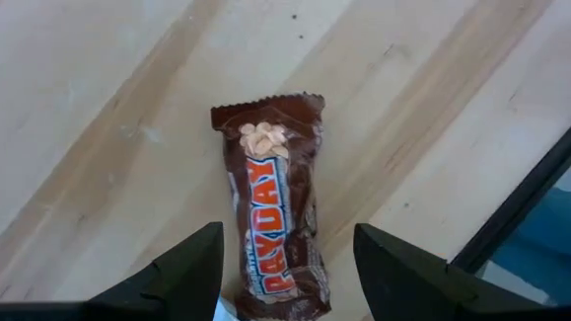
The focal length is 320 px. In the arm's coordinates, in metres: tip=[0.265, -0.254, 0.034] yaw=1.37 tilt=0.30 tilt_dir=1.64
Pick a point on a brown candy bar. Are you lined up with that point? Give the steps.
Brown candy bar: at (273, 222)
Spot straight below the gripper: (279, 223)
Gap right in the image ≈ -0.002 m
Gap up in the image ≈ 0.001 m
Image right, in the arm's axes = (cos(yaw), sin(yaw)) = (cos(1.37), sin(1.37)) = (0.199, 0.980)
Image up, in the arm's axes = (-sin(yaw), cos(yaw)) = (-0.980, 0.199)
Move = gap right × image right + gap up × image up = -0.002 × (0.199, 0.980) + 0.001 × (-0.980, 0.199) = (-0.001, -0.002) m
Target = tip + move = (0.265, -0.254) + (-0.001, -0.002) = (0.264, -0.256) m
Length of the move = √((-0.001)² + (-0.002)²) = 0.002 m
Lined up (within 0.02 m)? 0.002 < 0.02, so yes
